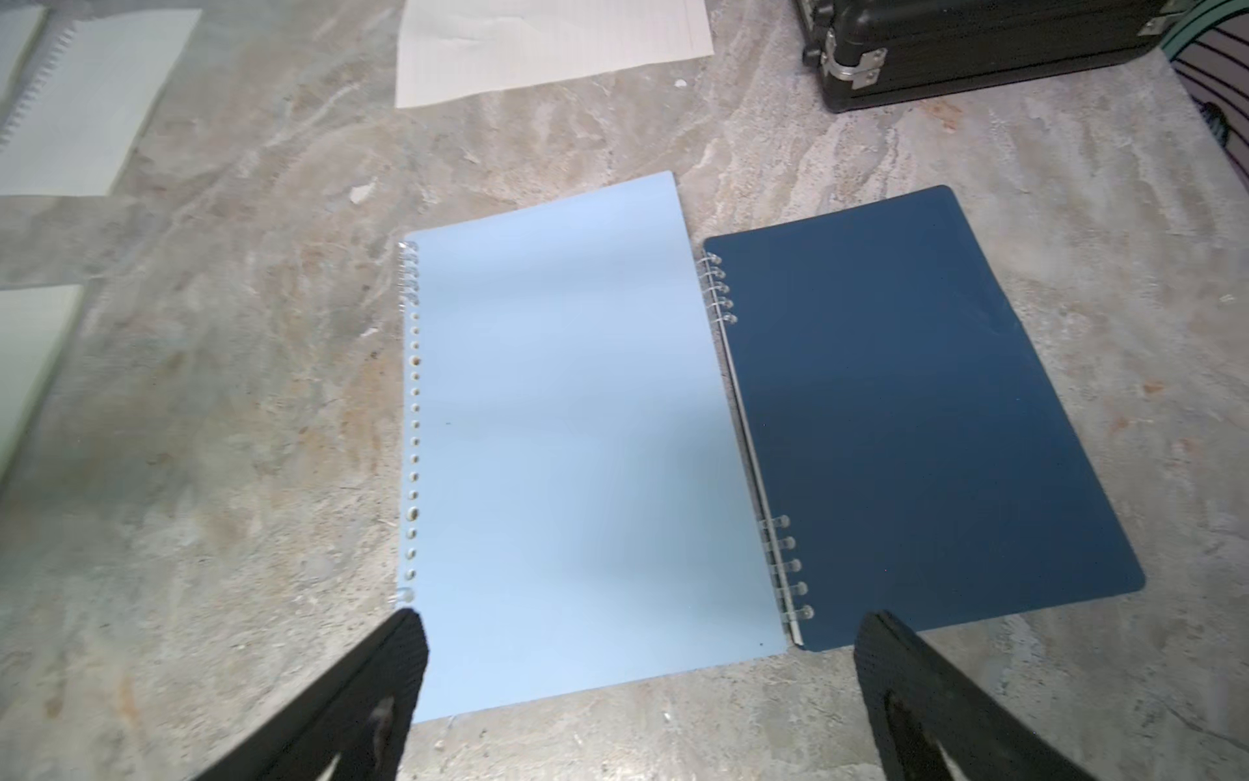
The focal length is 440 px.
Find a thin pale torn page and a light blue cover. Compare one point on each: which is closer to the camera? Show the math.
Thin pale torn page: at (475, 47), depth ≈ 36.7 cm
Light blue cover: at (587, 565), depth ≈ 22.6 cm
Depths: 22.6 < 36.7
Closer to the camera: light blue cover
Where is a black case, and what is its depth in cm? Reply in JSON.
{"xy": [886, 50], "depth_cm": 25.5}
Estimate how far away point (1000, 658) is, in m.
0.195
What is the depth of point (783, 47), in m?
0.330
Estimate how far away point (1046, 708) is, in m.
0.188
